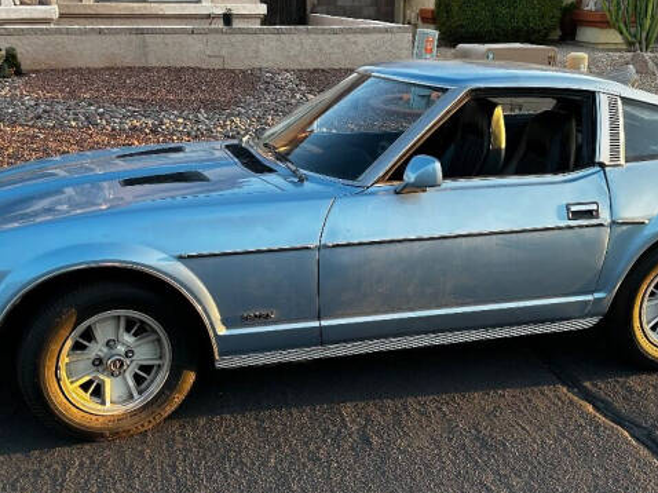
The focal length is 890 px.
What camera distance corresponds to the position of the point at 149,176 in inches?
164

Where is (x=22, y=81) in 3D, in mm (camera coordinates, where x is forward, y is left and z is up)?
(11754, 4045, 2172)

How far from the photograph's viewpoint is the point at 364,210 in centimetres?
383

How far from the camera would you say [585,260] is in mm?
4146

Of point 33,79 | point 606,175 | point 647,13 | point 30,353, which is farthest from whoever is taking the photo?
point 647,13

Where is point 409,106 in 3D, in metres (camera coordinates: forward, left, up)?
(4.27, -0.39, 0.67)

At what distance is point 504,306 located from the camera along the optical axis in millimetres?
4094

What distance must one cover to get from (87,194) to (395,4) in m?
19.6

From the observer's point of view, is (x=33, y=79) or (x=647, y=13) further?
(x=647, y=13)

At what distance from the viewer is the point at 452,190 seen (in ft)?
13.1

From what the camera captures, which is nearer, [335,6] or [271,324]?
[271,324]

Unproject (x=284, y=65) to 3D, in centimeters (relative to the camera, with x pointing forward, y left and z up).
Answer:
(1354, 68, 275)

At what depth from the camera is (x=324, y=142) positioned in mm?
4357

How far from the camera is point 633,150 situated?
4.35 metres

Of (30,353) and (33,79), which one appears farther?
(33,79)

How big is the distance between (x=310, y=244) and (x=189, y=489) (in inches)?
43.3

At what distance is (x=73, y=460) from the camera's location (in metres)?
3.58

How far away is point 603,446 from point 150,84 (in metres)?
9.38

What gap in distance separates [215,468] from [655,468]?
1765 mm

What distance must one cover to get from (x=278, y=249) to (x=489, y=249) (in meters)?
0.97

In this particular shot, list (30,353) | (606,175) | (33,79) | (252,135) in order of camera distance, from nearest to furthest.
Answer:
(30,353)
(606,175)
(252,135)
(33,79)

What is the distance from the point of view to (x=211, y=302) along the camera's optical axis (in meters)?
3.67

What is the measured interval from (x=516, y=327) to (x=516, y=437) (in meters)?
0.59
